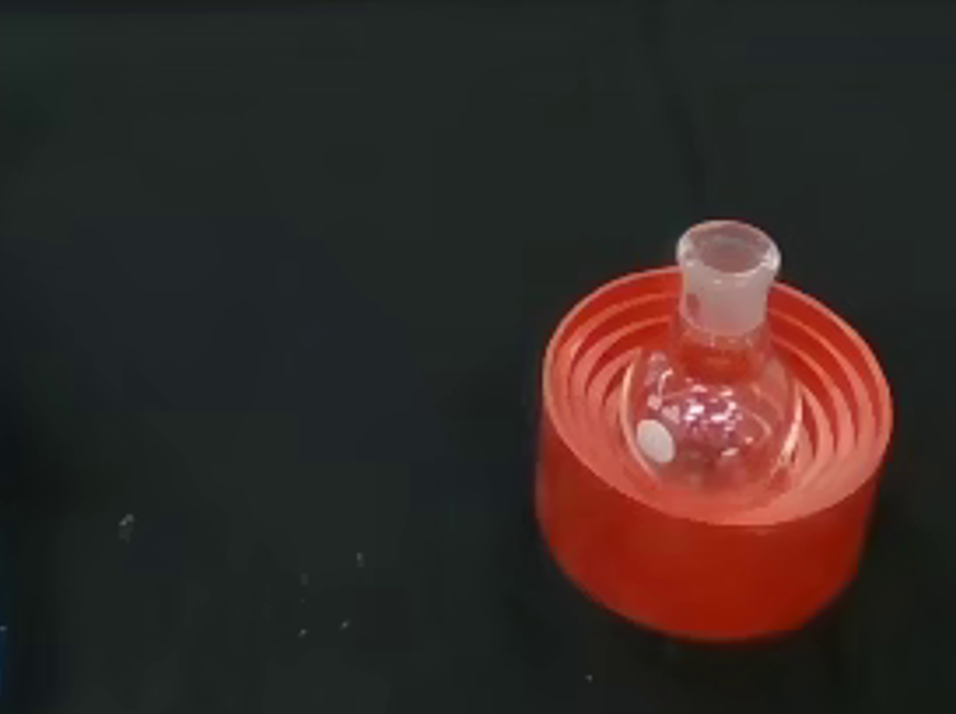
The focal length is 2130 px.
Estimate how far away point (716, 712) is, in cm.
57.2
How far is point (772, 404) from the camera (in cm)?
58.7
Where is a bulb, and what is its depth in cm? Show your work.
Location: (705, 393)
Endpoints: (710, 225), (710, 495)
Span in pixels = 495 - 225 = 270 px
Actual span ≈ 7.3 cm
Distance from the camera = focal length · actual span / span in pixels = 2130 · 7.3 / 270 = 57.6 cm
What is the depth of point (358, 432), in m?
0.644
